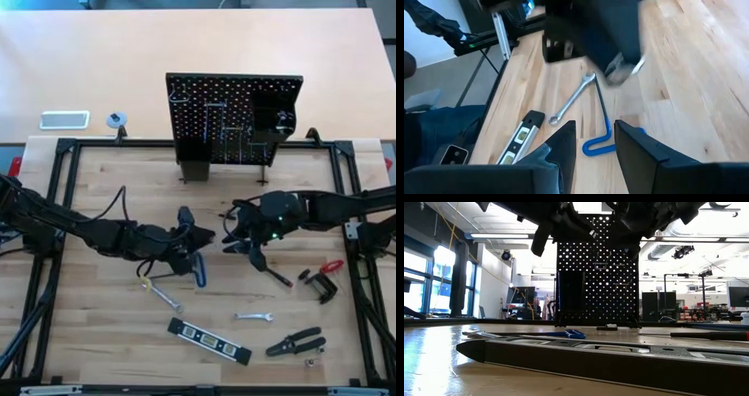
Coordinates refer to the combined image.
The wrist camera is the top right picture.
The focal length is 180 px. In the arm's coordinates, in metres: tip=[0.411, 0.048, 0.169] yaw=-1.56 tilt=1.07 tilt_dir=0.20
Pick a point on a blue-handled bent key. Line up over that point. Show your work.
Blue-handled bent key: at (587, 147)
Where the gripper would land: (629, 187)
Error right in the picture ~ -0.057 m
Error up in the picture ~ 0.064 m
Picture right, in the arm's axes = (cos(yaw), sin(yaw)) = (cos(-1.56), sin(-1.56)) = (0.011, -1.000)
Picture up, in the arm's axes = (-sin(yaw), cos(yaw)) = (1.000, 0.011)
Move = error right * picture right + error up * picture up = -0.057 * (0.011, -1.000) + 0.064 * (1.000, 0.011) = (0.063, 0.058) m
New position = tip + move = (0.411, 0.048) + (0.063, 0.058) = (0.474, 0.106) m
Length of the move = sqrt(0.063**2 + 0.058**2) = 0.086 m
Lined up to begin with (within 0.02 m)? 0.086 >= 0.02, so no
